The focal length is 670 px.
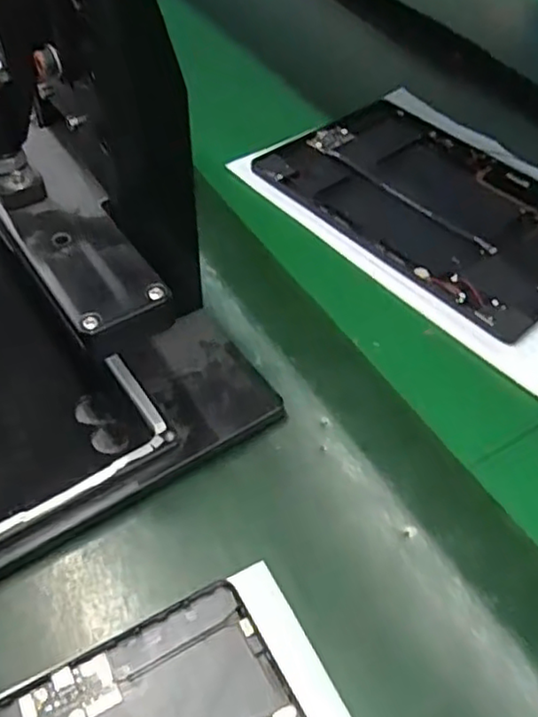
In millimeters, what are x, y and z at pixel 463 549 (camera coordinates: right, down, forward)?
(90, 88, 307)

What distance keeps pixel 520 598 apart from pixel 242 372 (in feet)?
0.576

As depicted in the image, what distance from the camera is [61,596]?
0.295 metres

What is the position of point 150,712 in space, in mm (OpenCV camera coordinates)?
(-47, 140, 264)

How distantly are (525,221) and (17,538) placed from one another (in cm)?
39.0

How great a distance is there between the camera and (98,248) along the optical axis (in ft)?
0.981

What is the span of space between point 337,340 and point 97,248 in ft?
0.518

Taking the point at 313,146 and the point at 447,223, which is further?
the point at 313,146

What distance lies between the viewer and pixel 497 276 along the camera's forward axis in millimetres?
435

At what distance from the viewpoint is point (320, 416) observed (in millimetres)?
357

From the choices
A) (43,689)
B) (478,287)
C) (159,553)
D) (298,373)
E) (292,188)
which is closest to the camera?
(43,689)

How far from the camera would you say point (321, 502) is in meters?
0.327

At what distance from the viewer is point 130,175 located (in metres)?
0.318

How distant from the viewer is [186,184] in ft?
1.045

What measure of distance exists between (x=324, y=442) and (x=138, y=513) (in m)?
0.101

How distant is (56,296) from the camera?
27.6cm

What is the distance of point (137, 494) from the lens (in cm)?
32.0

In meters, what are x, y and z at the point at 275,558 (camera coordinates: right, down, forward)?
(0.003, 0.093, 0.310)

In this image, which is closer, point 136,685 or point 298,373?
point 136,685

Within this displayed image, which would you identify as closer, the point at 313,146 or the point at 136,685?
the point at 136,685

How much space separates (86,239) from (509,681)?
262 mm

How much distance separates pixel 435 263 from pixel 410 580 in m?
0.220

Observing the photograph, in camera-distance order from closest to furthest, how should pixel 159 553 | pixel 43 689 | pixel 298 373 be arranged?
pixel 43 689 < pixel 159 553 < pixel 298 373
